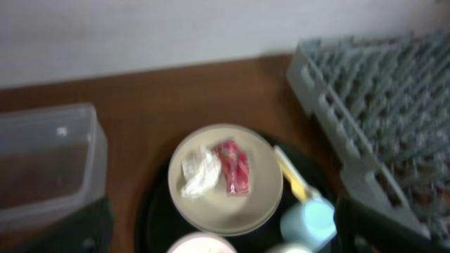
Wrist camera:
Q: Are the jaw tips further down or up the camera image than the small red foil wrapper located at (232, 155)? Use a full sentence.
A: The jaw tips are further down in the camera image.
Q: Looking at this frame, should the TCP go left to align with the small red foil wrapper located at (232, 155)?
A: no
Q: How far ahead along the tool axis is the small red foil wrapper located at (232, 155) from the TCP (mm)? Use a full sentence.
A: Along the tool axis, the small red foil wrapper located at (232, 155) sits beyond the tool tip by 306 mm.
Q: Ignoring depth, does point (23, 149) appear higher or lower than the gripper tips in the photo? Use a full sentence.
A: In the photo, point (23, 149) appears higher than the gripper tips.
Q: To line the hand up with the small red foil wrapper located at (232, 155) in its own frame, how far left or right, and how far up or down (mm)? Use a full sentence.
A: In the end effector's frame, pointing the fingers straight at the small red foil wrapper located at (232, 155) calls for a shift of 12 mm right and 175 mm down.
